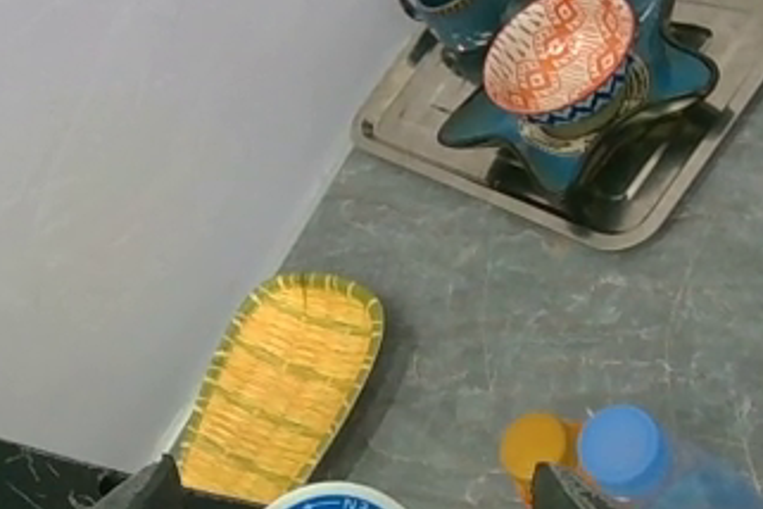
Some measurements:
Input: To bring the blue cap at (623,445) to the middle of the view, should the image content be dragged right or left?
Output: left
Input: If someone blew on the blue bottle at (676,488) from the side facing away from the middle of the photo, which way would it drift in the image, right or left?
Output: left
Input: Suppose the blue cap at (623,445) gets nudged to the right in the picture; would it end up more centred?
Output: no
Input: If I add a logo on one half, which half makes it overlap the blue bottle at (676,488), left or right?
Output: right
